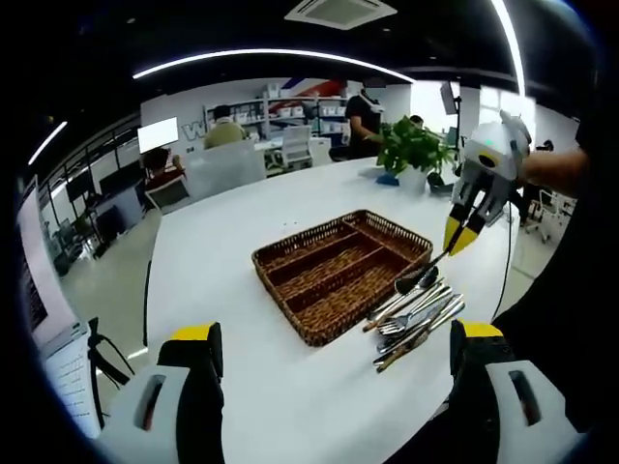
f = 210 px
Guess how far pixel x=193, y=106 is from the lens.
Close to 117.0in.
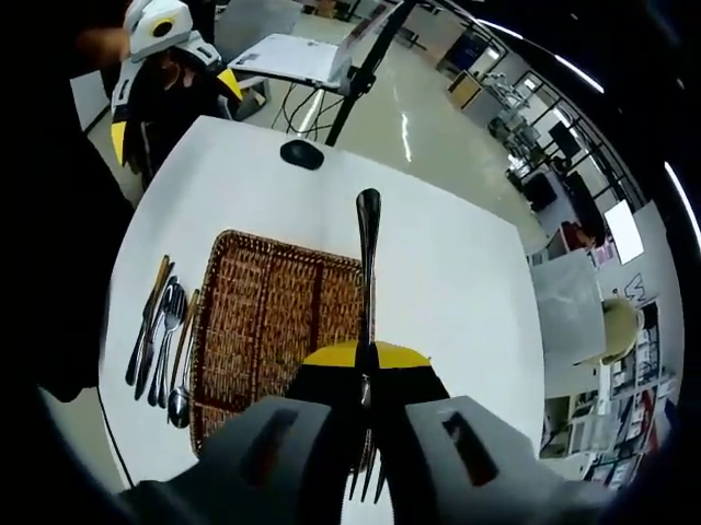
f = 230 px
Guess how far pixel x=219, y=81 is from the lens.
Close to 7.1in.
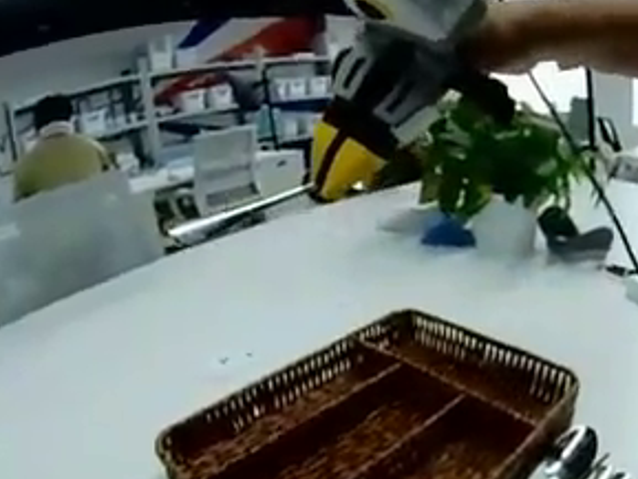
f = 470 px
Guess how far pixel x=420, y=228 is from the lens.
Close to 42.3in.
